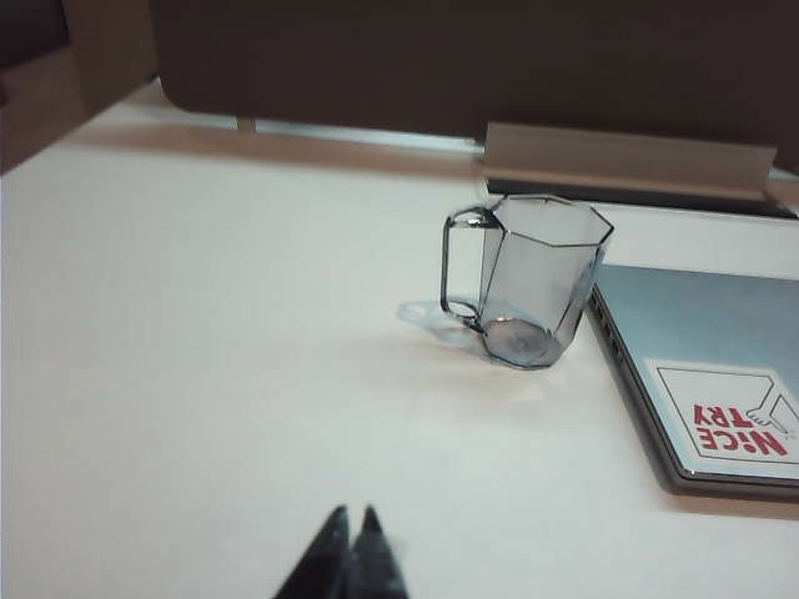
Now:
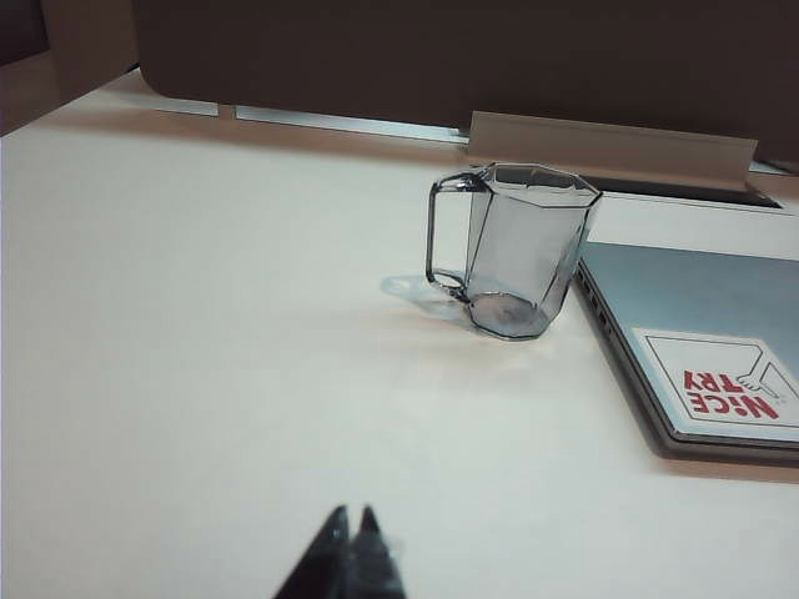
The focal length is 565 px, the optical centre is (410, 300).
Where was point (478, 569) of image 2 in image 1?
out of view
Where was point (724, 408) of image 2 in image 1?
[733, 445]
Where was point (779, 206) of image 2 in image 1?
[797, 217]
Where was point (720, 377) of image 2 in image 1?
[730, 411]
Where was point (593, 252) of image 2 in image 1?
[606, 275]
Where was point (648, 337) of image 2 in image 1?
[659, 368]
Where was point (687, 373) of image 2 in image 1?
[697, 407]
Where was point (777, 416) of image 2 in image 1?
[785, 452]
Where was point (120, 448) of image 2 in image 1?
[148, 485]
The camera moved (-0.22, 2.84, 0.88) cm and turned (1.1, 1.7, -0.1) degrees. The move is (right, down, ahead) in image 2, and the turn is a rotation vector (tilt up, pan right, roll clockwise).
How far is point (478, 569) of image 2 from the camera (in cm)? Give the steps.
Match in image 1: out of view, so can't triangulate
Estimated depth ≈ 24.6 cm
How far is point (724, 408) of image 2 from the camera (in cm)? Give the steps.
Match in image 1: (733, 445)
Lens distortion: small
Without the rotation = (733, 445) rotated by (-1.1, -1.7, 0.1) degrees = (712, 455)
Parallax in y = 455 - 408 = 47 px
Pixels from centre = 455 - 300 = 155 px
Depth = (focal length * move down - pixels from centre * move ahead) / parallax = (565 * 2.84 - 155 * 0.88) / 47 = (1604.6 - 136.4) / 47 = 1468.2 / 47 = 31.2 cm
